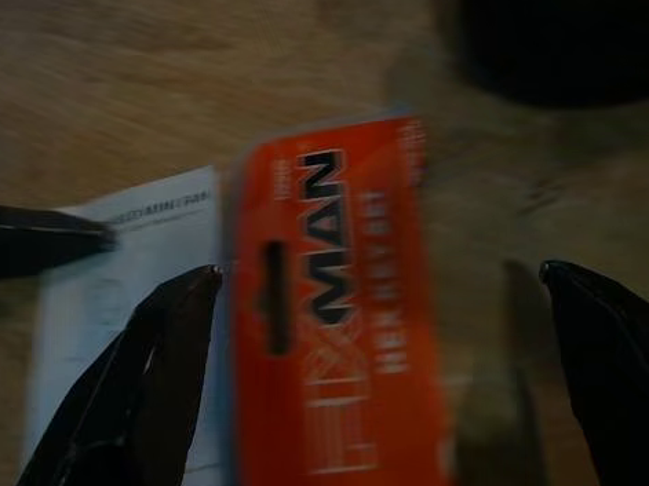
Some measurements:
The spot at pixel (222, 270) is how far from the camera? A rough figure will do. The distance between the lens and the spot at pixel (222, 270) is 137 millimetres.
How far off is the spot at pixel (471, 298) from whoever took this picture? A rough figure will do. In this image, the depth of the spot at pixel (471, 298) is roughly 123 millimetres.
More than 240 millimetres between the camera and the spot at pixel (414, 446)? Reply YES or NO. NO
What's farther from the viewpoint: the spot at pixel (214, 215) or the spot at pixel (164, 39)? Ranking the spot at pixel (214, 215) and the spot at pixel (164, 39) by depth, the farther comes out as the spot at pixel (164, 39).
